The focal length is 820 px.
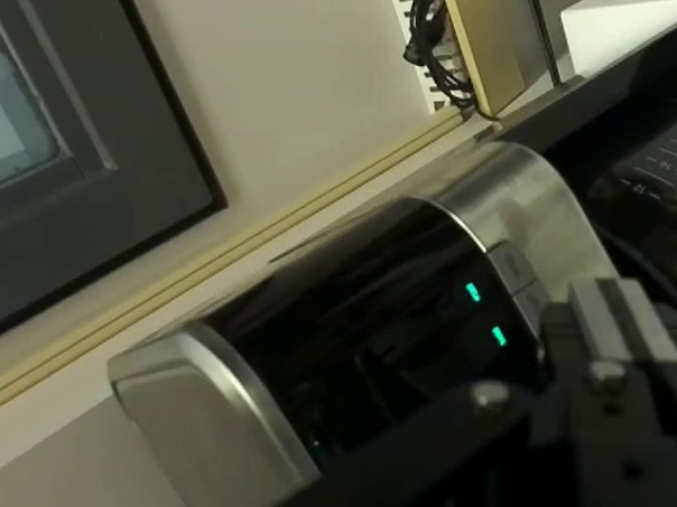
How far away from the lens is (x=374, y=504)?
9.8cm

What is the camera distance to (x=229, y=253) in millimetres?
585

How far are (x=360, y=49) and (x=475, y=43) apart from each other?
9.8 cm

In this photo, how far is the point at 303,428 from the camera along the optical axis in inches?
9.04

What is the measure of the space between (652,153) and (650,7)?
0.372 ft

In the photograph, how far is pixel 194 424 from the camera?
280mm

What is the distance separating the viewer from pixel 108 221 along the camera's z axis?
561 mm

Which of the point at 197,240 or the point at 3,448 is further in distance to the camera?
the point at 197,240

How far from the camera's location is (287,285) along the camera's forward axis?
249mm

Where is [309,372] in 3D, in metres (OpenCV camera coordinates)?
(-0.008, 0.033, 0.235)

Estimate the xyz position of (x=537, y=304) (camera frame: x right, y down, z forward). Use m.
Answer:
(0.064, 0.017, 0.258)

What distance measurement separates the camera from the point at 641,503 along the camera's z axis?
0.09 metres

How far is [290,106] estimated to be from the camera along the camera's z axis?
0.62 metres

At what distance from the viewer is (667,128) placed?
1.153 feet

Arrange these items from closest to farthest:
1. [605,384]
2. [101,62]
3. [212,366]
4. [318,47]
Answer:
[605,384], [212,366], [101,62], [318,47]

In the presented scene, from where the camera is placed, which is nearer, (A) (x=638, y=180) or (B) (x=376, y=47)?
(A) (x=638, y=180)

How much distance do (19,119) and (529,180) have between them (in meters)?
0.38

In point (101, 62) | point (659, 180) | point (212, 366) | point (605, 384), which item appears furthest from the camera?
point (101, 62)

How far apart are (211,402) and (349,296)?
0.05 metres

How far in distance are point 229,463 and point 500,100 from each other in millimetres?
412

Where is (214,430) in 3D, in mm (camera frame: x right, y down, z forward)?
(-37, 54, 260)

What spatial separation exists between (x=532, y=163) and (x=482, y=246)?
4.1 centimetres

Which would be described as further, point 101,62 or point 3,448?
point 101,62
